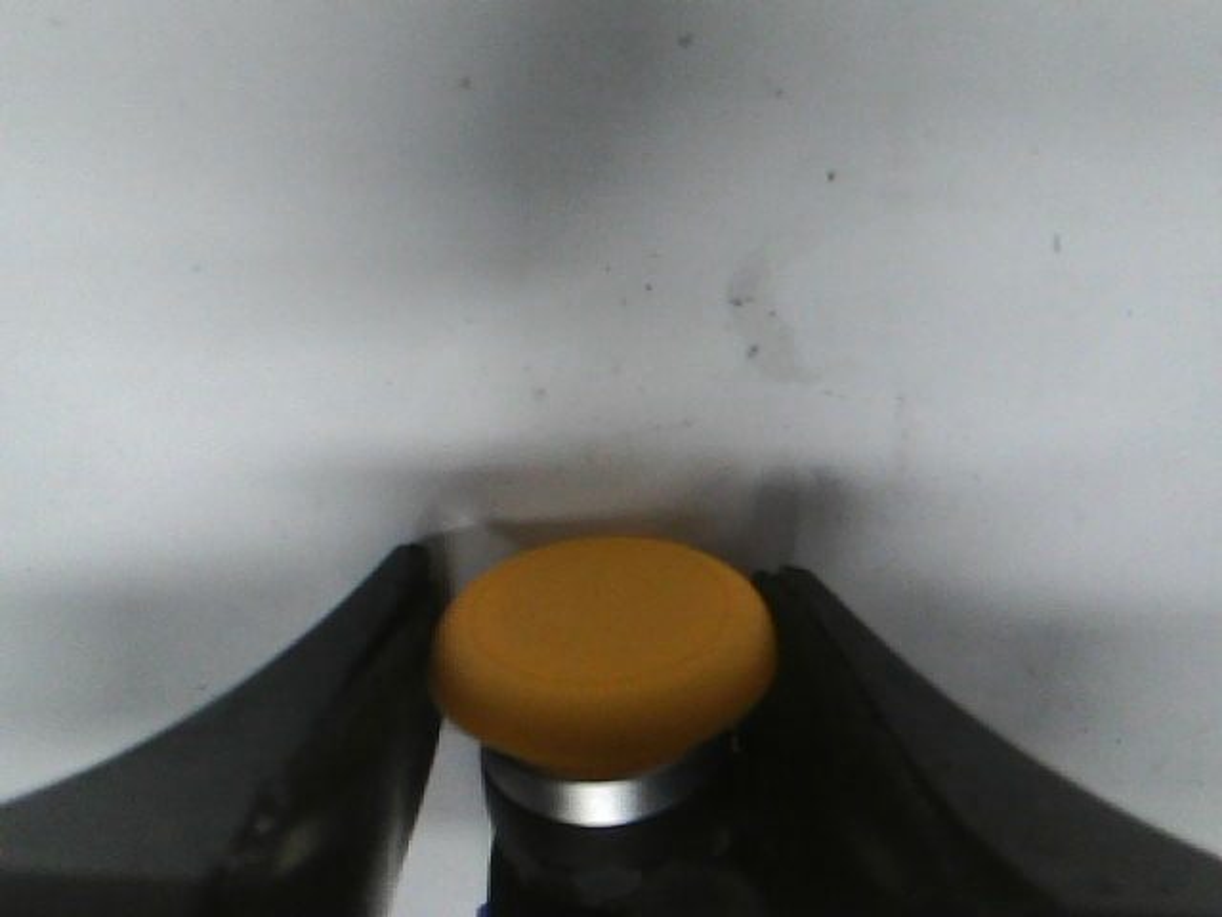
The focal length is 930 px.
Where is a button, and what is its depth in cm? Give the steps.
Location: (596, 658)
Opposite edges: (434, 658), (774, 658)
Size in pixels = 774 - 434 = 340 px
Physical size ≈ 3.6 cm
Distance from the camera = focal length × physical size / size in pixels = 930 × 3.6 / 340 = 9.8 cm
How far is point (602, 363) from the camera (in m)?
0.114
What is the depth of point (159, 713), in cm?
12.1
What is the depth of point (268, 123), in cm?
10.4
